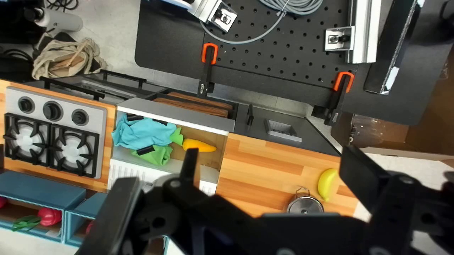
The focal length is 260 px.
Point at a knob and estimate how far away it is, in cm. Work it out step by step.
Pixel: (52, 112)
Edges: (43, 111), (61, 111)
Apparent span = 61 − 43 = 18 px
Physical span ≈ 5.0 cm
Depth = focal length × physical span ÷ apparent span = 260 × 5.0 ÷ 18 = 72.2 cm
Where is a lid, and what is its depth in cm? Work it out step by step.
Pixel: (305, 205)
Edges: (289, 204), (321, 204)
Apparent span = 321 − 289 = 32 px
Physical span ≈ 8.9 cm
Depth = focal length × physical span ÷ apparent span = 260 × 8.9 ÷ 32 = 72.3 cm
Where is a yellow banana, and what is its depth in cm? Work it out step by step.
Pixel: (328, 175)
Edges: (321, 196), (331, 168)
Apparent span = √((331 − 321)² + (196 − 168)²) = 30 px
Physical span ≈ 8.3 cm
Depth = focal length × physical span ÷ apparent span = 260 × 8.3 ÷ 30 = 71.9 cm
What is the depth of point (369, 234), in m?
0.075
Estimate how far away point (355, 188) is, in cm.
14.3
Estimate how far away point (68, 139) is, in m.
0.760
